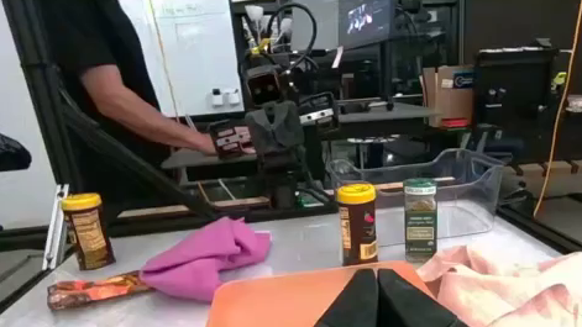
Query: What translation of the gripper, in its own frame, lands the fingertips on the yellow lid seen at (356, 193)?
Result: right 0.009m / down 0.091m / forward 0.386m
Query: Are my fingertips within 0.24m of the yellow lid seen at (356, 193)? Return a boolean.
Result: false
